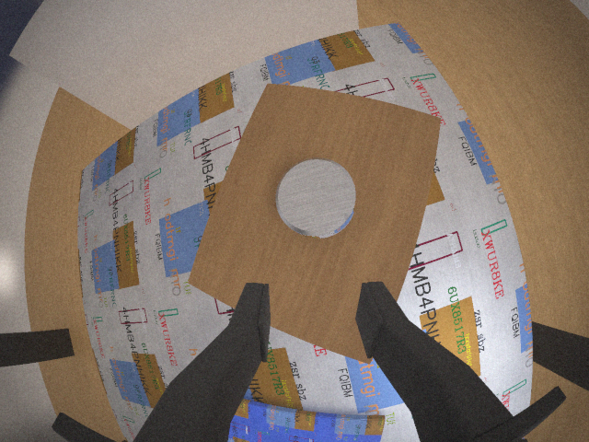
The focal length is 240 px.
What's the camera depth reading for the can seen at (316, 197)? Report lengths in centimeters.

24.6 cm

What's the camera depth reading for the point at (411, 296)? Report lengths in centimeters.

23.8 cm

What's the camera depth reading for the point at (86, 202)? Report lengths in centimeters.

41.5 cm

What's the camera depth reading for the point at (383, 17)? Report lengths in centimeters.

117.4 cm

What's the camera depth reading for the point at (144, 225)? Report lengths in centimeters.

34.8 cm

